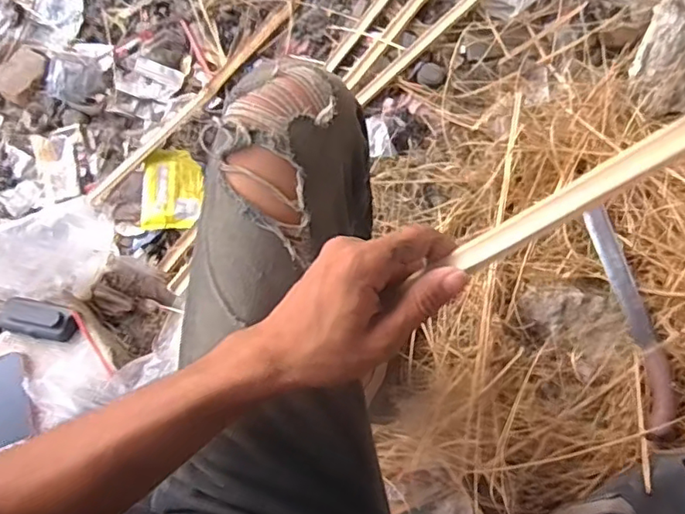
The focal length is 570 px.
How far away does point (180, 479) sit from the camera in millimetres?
493

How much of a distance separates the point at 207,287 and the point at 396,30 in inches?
29.64

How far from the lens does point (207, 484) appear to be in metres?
0.483

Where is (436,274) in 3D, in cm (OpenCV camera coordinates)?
(5.5, 1.0, 32.7)

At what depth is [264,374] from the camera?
0.337 meters

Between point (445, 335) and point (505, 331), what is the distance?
0.108 meters

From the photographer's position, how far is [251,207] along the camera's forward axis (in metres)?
0.427

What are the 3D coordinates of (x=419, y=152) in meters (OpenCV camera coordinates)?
(0.128, -0.172, 0.933)

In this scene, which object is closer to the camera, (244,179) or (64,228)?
(244,179)

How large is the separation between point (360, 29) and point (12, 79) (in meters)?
0.627

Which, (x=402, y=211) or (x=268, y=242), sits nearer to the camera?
(x=268, y=242)

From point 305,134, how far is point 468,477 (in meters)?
0.548

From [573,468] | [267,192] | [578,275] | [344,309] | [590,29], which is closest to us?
[344,309]

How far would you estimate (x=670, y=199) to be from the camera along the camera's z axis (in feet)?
2.776

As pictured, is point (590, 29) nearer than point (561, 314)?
No

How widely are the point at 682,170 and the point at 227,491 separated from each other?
2.601 feet

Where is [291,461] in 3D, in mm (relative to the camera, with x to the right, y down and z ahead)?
(-43, 174, 484)

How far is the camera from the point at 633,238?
2.802ft

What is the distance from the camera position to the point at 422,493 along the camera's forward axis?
2.539 ft

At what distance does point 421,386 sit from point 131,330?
0.465 m

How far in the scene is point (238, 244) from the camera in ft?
1.436

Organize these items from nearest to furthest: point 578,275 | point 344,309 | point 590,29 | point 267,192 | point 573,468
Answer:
point 344,309 < point 267,192 < point 573,468 < point 578,275 < point 590,29

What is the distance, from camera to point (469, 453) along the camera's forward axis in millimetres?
754
